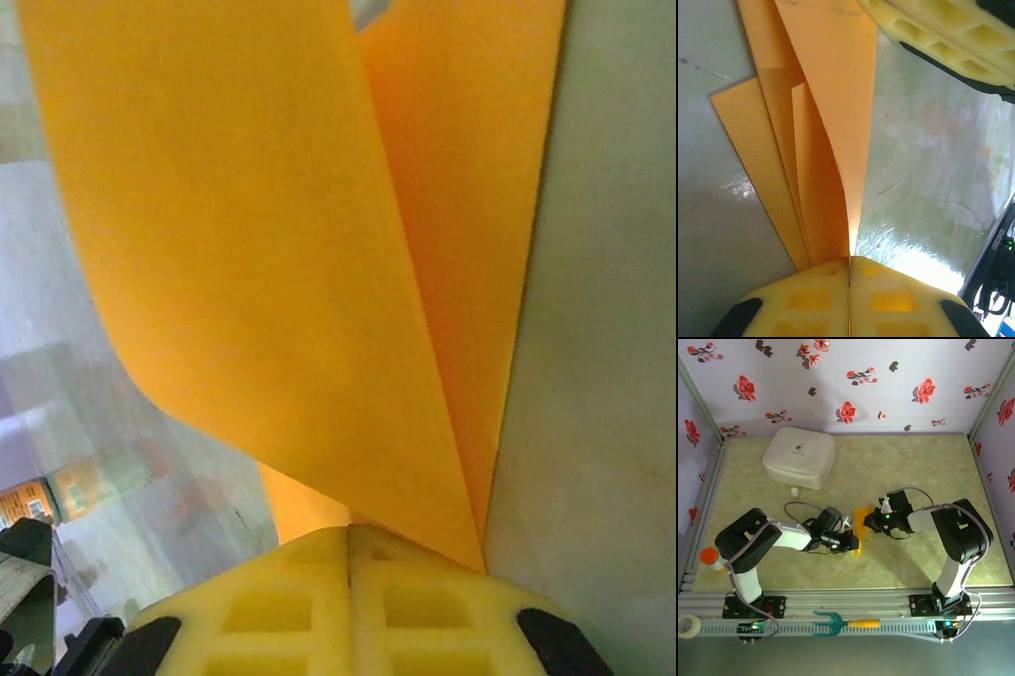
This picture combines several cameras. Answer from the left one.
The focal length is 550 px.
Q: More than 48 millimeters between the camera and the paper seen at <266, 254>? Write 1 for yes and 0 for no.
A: 1
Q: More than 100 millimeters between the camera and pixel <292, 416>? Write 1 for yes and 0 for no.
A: 0
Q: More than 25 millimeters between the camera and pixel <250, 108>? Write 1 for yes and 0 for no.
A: 1
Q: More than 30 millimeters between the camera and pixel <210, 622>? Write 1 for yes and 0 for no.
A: 1
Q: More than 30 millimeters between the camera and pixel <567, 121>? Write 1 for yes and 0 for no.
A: 1
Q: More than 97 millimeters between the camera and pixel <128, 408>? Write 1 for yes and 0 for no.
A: 1
